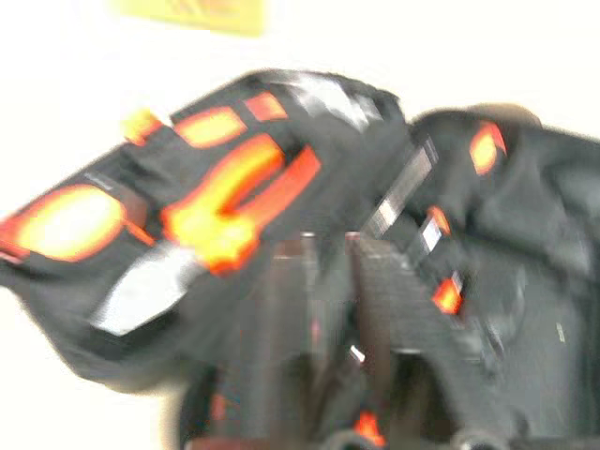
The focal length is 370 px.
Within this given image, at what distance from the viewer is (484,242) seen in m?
0.17

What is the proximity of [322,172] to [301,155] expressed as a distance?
0.082ft

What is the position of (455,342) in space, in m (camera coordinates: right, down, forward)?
(0.026, 0.020, 0.063)

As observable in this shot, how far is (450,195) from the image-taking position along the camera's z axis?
19.3 centimetres

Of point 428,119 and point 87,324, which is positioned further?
point 428,119

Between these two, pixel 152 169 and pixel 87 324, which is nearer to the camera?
pixel 87 324

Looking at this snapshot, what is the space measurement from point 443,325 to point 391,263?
0.02m

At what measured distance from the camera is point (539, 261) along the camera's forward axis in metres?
0.17

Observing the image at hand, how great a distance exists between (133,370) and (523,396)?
0.459 feet

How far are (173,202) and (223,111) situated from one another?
9.0cm

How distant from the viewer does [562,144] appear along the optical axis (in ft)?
0.70

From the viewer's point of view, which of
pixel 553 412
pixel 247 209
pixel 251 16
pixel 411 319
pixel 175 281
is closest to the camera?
pixel 411 319

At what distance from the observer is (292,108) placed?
256mm

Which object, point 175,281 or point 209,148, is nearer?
point 175,281

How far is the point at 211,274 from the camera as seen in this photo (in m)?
0.16

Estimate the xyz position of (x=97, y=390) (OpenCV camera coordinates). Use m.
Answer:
(-0.085, 0.069, 0.155)

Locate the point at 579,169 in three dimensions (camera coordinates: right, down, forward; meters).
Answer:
(0.153, -0.031, 0.205)

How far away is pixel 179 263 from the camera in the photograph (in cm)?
16.7

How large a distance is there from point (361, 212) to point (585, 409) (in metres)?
0.11

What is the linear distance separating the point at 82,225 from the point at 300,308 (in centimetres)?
15.4

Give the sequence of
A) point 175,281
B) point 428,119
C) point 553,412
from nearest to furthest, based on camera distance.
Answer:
point 553,412 → point 175,281 → point 428,119

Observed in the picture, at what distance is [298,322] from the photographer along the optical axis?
0.211 feet

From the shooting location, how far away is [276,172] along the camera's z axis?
0.22 m
